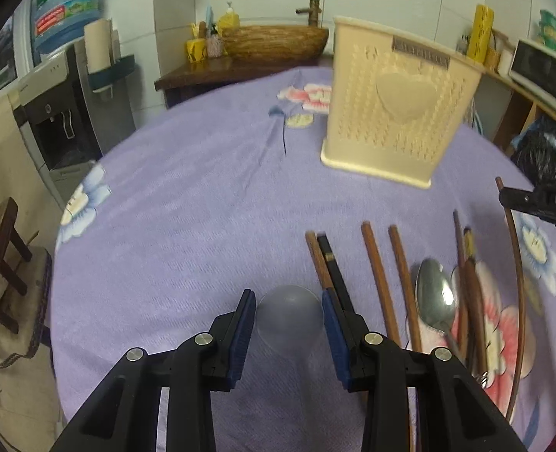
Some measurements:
Distance of the spot at <339, 36> from the lens (cm)?
14.1 cm
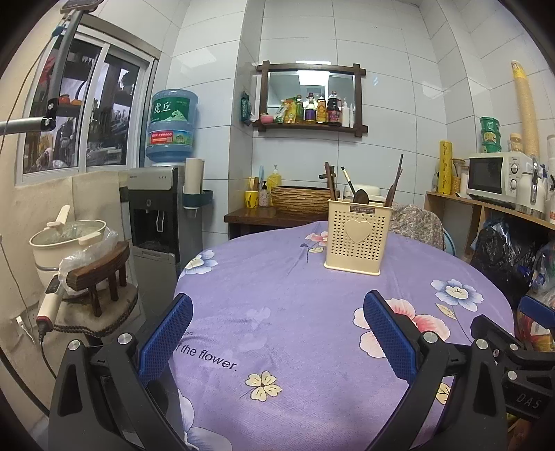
Distance of the spot at <142, 251> from the lens (cm)?
94.2 cm
